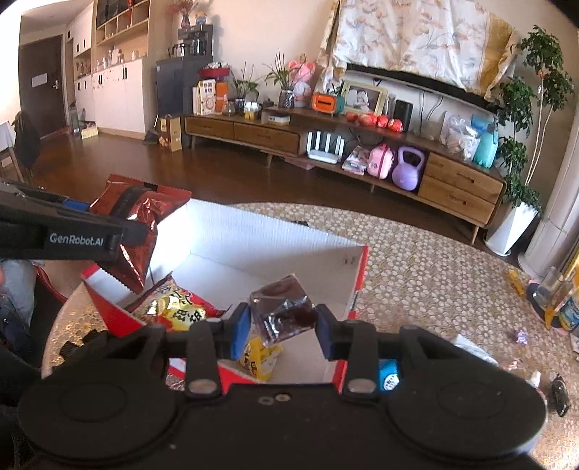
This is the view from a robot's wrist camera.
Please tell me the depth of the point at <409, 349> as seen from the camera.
2.9 in
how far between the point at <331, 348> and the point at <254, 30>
97.9 in
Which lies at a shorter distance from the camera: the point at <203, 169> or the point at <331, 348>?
The point at <331, 348>
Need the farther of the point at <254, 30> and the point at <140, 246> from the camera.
The point at <254, 30>
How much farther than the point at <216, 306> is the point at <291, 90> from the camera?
53.6 in
